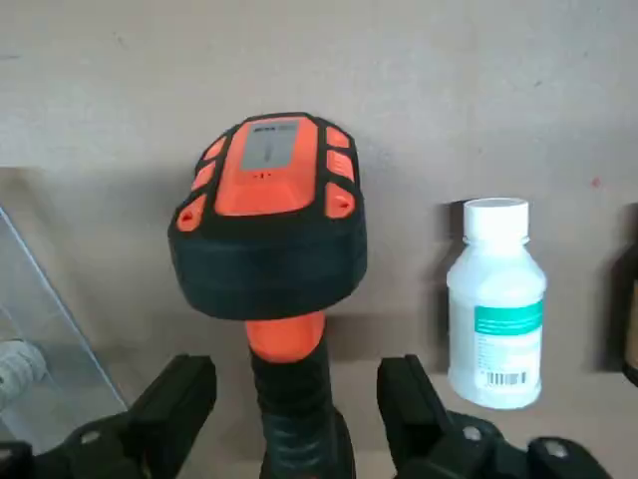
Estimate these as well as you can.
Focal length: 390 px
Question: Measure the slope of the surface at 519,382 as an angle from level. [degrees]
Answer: 4°

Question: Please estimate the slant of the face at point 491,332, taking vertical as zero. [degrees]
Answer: 66°

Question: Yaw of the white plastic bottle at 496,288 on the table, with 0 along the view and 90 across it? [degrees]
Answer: 5°

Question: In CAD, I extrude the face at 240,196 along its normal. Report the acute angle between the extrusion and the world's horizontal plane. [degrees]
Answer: 38°

